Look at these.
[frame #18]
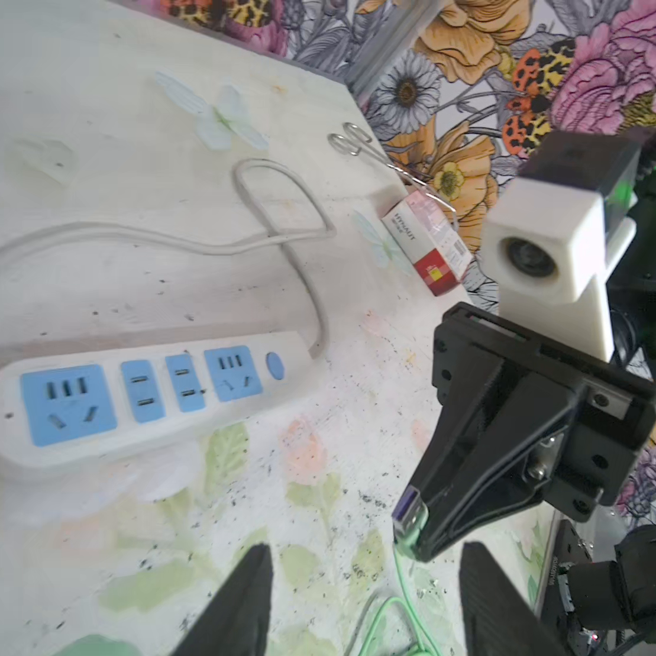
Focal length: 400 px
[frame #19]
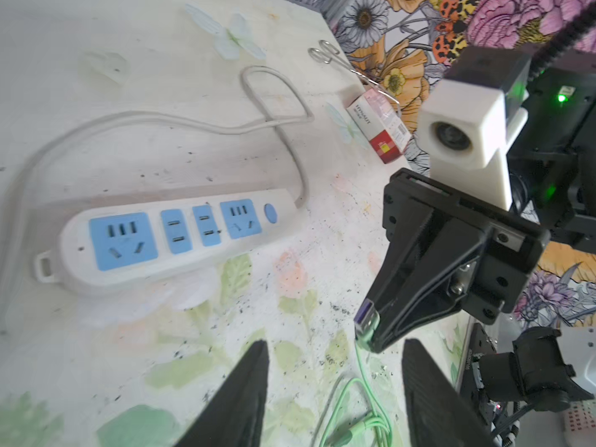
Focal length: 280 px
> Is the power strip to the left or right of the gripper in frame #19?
left
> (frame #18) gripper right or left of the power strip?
right
